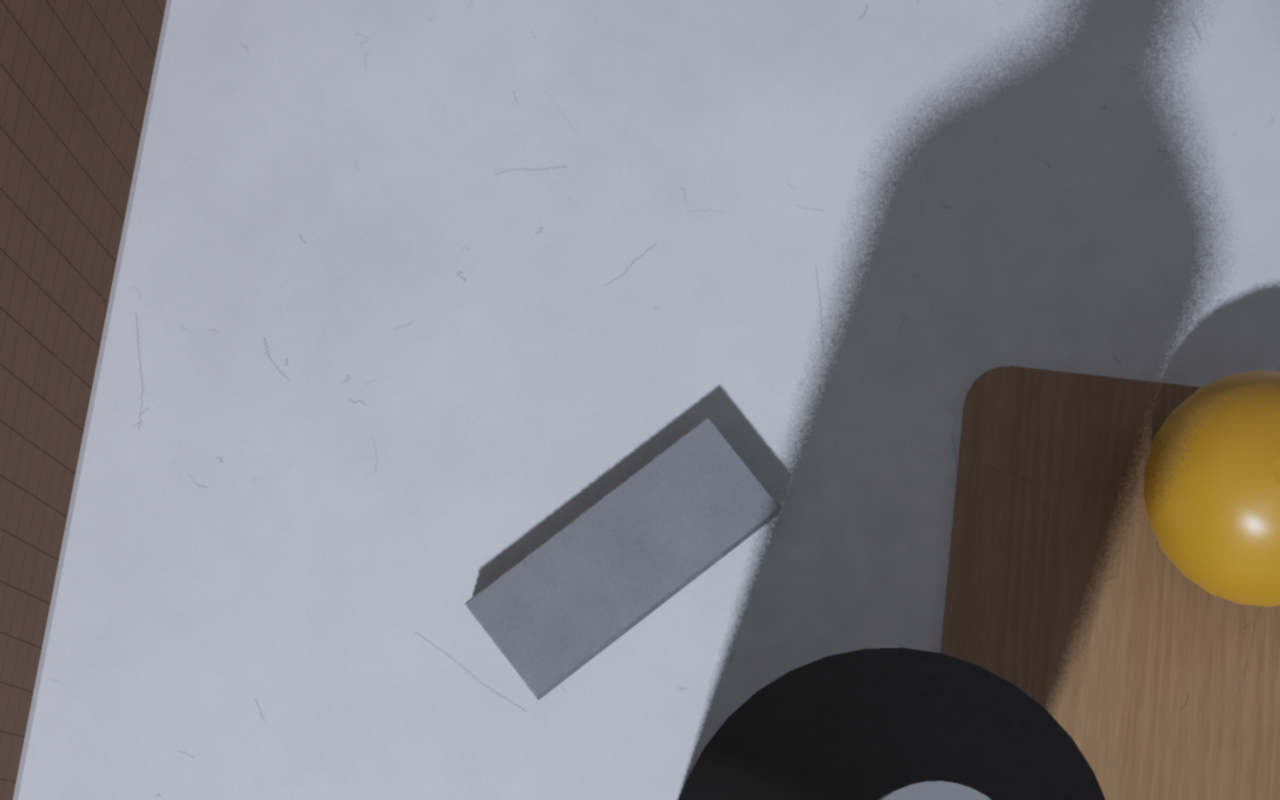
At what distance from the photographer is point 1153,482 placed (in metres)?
0.718

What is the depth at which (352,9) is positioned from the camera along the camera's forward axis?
783 millimetres

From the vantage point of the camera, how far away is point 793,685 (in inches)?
19.99

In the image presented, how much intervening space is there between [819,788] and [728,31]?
1.181 ft

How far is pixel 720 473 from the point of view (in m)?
0.741

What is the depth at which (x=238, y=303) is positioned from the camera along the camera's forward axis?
76.7cm

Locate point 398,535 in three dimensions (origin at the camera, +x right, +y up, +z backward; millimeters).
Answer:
(-70, -39, -754)

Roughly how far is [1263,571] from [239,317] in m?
0.300

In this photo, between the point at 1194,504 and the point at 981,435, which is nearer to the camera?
the point at 1194,504

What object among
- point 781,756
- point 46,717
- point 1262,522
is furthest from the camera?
point 46,717

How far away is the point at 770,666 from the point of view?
0.747 metres

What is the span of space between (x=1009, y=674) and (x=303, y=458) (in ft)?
0.696

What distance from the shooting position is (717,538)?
2.419 ft

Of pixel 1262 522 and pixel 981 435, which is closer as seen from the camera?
pixel 1262 522

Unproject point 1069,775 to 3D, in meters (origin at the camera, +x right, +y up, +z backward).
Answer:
(0.082, -0.071, -0.498)

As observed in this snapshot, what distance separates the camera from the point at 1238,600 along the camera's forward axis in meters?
0.718

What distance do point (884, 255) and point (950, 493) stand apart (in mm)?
73

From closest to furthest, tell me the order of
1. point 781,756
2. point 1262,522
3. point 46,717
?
point 781,756, point 1262,522, point 46,717

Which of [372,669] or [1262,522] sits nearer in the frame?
[1262,522]

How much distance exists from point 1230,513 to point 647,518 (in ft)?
0.527

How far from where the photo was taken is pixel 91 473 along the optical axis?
758 mm

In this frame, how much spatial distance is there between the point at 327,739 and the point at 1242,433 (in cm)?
26.8

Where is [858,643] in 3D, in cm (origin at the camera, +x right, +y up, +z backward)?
(6.2, -7.0, -74.8)
